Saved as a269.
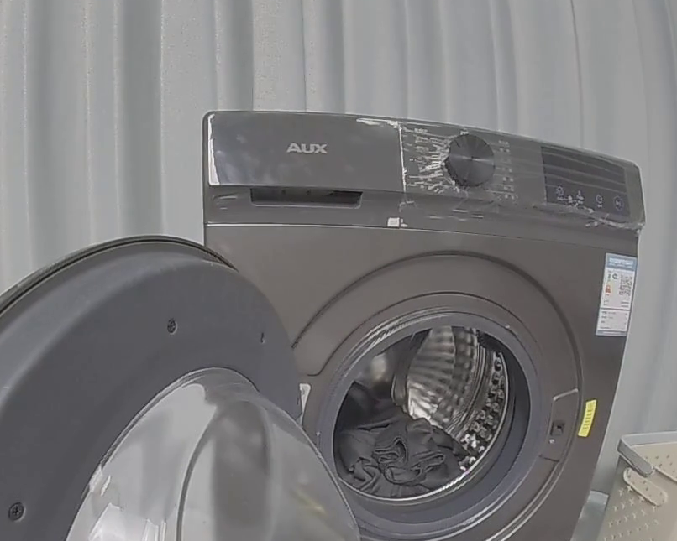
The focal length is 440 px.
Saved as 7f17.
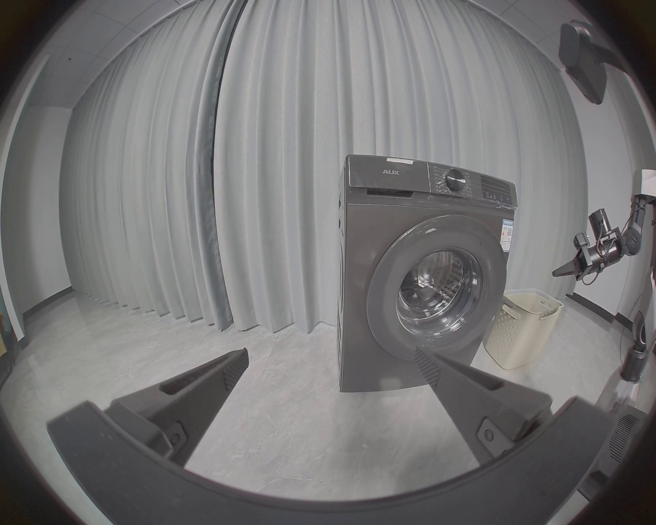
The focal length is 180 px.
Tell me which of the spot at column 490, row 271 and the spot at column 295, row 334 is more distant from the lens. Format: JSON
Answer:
{"result": "spot at column 295, row 334"}
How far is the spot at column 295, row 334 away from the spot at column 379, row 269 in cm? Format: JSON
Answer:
{"result_cm": 79.0}
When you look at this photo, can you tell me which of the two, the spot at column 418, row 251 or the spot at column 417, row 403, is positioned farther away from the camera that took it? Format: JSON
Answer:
{"result": "spot at column 417, row 403"}
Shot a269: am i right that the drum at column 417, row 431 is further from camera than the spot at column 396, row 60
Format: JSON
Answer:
{"result": false}
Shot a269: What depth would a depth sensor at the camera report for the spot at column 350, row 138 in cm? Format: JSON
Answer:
{"result_cm": 48.9}
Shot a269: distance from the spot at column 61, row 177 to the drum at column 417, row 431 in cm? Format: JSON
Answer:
{"result_cm": 85.9}
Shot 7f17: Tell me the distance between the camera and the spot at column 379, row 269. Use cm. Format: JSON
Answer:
{"result_cm": 43.5}
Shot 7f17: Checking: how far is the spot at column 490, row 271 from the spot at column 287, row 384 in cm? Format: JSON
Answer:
{"result_cm": 88.3}
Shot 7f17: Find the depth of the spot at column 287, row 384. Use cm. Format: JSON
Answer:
{"result_cm": 67.1}
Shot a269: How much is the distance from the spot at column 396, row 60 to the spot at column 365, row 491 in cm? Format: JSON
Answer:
{"result_cm": 87.7}
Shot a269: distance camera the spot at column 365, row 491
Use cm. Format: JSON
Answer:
{"result_cm": 62.5}
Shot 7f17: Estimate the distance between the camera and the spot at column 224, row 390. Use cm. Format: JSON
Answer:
{"result_cm": 7.0}
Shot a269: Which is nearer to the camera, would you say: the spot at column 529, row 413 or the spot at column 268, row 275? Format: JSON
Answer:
{"result": "spot at column 268, row 275"}
